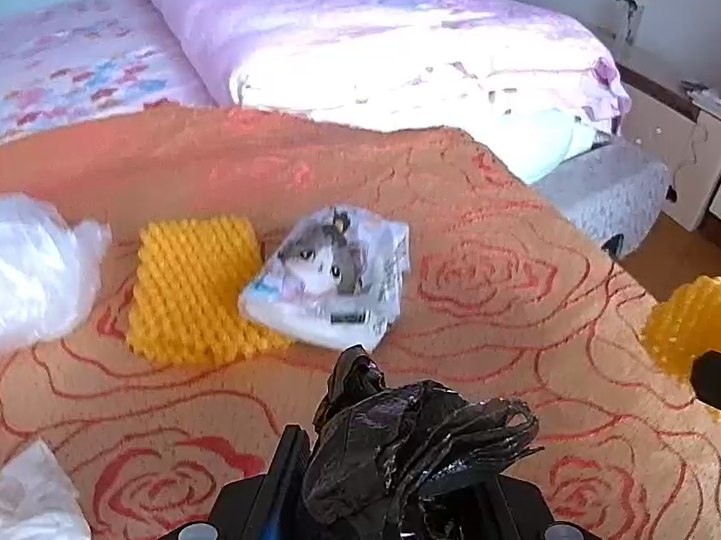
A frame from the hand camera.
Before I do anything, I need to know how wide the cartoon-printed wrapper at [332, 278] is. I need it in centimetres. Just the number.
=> 5.8
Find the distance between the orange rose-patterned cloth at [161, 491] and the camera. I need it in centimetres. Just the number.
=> 16.6
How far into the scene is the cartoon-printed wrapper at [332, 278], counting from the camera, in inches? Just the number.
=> 8.2
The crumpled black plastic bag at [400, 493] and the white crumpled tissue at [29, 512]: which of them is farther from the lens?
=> white crumpled tissue
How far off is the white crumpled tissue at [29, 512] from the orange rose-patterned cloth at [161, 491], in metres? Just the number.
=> 0.052
